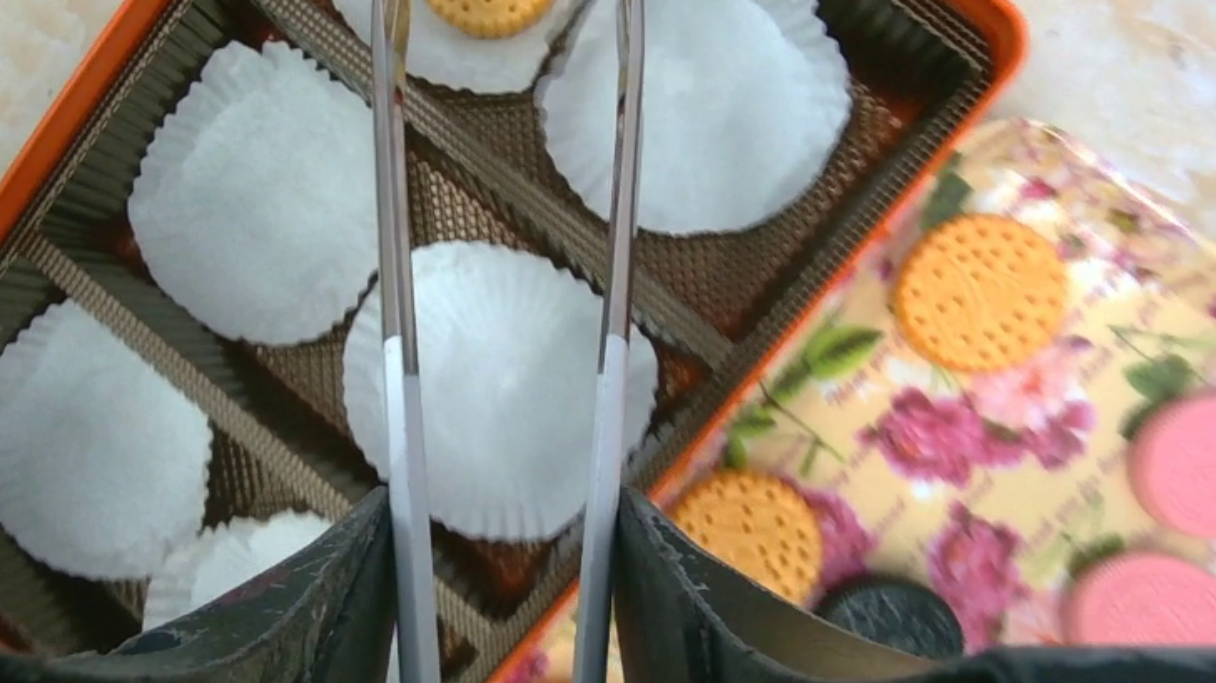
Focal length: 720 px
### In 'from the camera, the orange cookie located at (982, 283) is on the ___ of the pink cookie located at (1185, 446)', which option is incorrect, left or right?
right

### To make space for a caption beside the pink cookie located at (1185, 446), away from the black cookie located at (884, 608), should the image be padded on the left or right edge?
right

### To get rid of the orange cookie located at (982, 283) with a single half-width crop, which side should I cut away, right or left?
right

